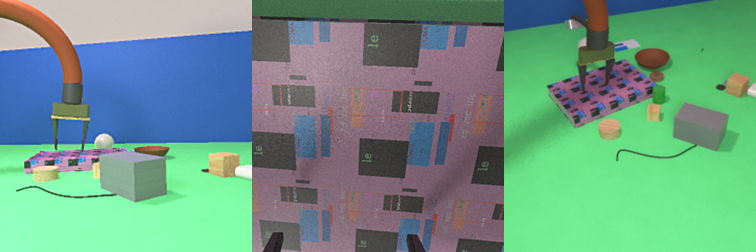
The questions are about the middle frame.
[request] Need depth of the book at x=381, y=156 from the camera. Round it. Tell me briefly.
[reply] Approximately 14 cm.
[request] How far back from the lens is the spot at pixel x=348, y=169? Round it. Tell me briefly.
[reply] Approximately 14 cm.
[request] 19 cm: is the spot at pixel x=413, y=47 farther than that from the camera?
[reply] No
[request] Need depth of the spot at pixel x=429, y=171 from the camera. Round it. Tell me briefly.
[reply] 14 cm.
